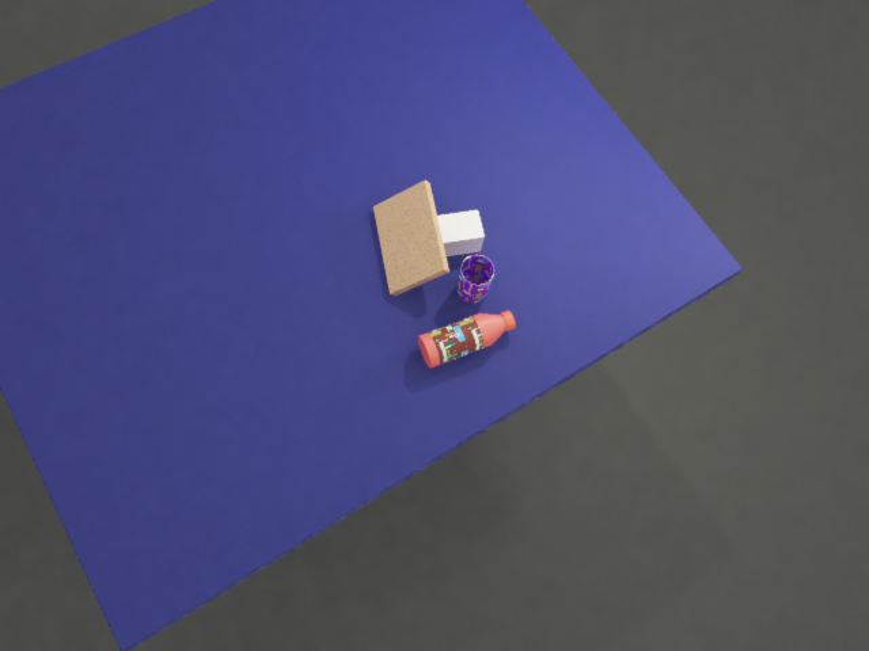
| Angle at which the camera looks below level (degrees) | 69 |
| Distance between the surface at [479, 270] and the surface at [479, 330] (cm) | 11.5 |
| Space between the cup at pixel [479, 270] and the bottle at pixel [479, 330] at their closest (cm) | 3.0 |
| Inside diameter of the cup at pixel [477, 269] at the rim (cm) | 5.0 |
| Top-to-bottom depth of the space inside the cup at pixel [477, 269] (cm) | 7.0 |
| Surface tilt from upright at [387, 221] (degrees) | 54 |
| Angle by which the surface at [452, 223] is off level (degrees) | 0 |
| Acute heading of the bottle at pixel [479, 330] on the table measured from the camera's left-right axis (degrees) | 23 |
